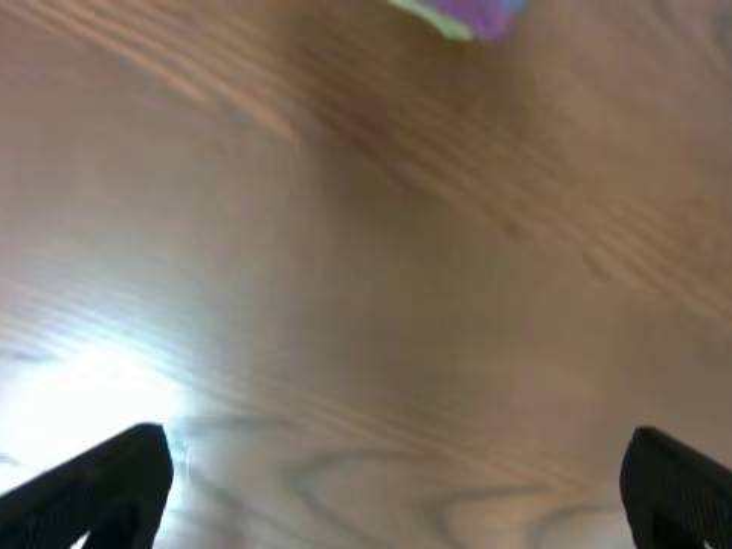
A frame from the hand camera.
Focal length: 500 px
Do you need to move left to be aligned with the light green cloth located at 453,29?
no
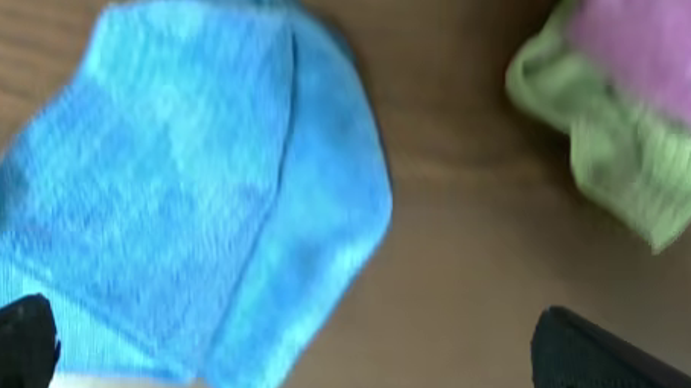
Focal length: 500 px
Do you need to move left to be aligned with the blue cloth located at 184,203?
yes
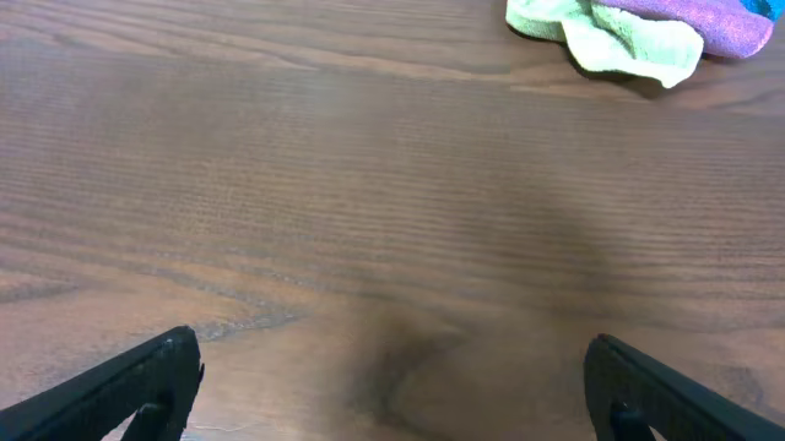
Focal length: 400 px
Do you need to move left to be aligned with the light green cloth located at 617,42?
no
